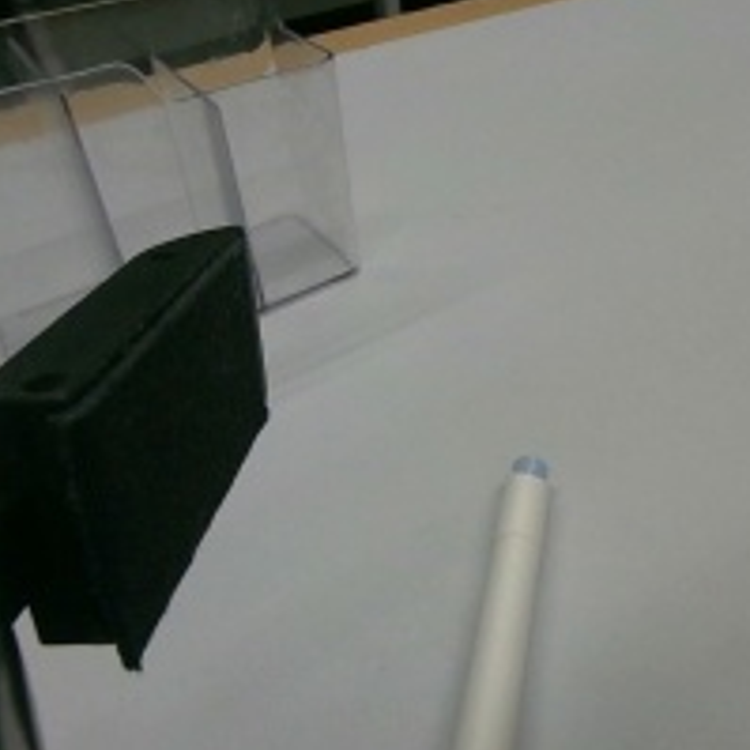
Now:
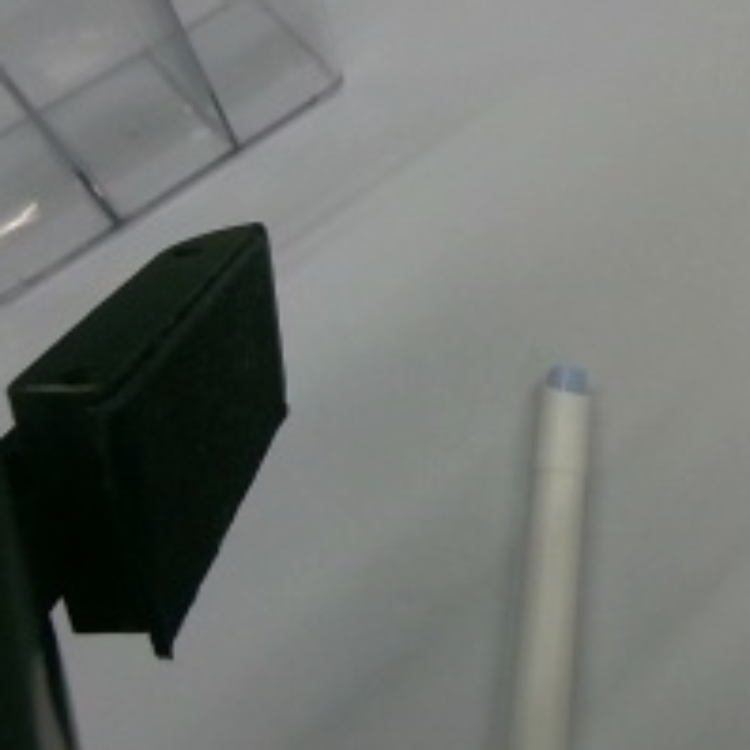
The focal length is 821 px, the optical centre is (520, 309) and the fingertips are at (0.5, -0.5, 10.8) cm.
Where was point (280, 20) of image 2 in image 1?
[315, 231]
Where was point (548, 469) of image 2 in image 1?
[506, 534]
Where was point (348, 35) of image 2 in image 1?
[368, 241]
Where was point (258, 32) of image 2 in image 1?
[295, 238]
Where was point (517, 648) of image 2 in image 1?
[465, 698]
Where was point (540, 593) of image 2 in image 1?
[492, 642]
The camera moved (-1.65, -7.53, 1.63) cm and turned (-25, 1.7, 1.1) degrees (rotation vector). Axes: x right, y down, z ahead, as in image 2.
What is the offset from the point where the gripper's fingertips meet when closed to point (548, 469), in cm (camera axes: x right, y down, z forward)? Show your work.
In image 1: (506, 534)
Lens distortion: small
Without the rotation = (506, 534) rotated by (25, -1.7, -1.1) degrees = (483, 170)
Disparity in y = 170 - 469 = -299 px
Pixels from centre = 170 - 309 = -139 px
Depth = (focal length · move down - pixels from centre · move ahead) / disparity = (821 · (-7.53) - (-139) · 1.63) / (-299) = (-6182.13 - (-226.57)) / (-299) = -5955.56 / (-299) = 19.9 cm
Right of the camera = (x - centre x) · depth / focal length = (548 - 520) · 19.9 / 821 = 0.7 cm
Down from the camera = (y - centre y) · depth / focal length = (469 - 309) · 19.9 / 821 = 3.9 cm
From the fingertips = (right, down, depth) - fingertips = (0.7, 3.9, 19.9) - (0.5, -0.5, 10.8) = (0.2, 4.4, 9.1) cm
Would the fingertips close on that exact spot? no
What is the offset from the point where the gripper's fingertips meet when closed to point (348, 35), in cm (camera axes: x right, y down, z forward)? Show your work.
In image 1: (368, 241)
Lens distortion: small
Without the rotation = (368, 241) rotated by (25, -1.7, -1.1) degrees = (313, -158)
Disparity in y = -158 - 35 = -193 px
Pixels from centre = -158 - 309 = -467 px
Depth = (focal length · move down - pixels from centre · move ahead) / disparity = (821 · (-7.53) - (-467) · 1.63) / (-193) = (-6182.13 - (-761.21)) / (-193) = -5420.92 / (-193) = 28.1 cm
Right of the camera = (x - centre x) · depth / focal length = (348 - 520) · 28.1 / 821 = -5.9 cm
Down from the camera = (y - centre y) · depth / focal length = (35 - 309) · 28.1 / 821 = -9.4 cm
From the fingertips = (right, down, depth) - fingertips = (-5.9, -9.4, 28.1) - (0.5, -0.5, 10.8) = (-6.4, -8.9, 17.3) cm
Would the fingertips close on that exact spot? no
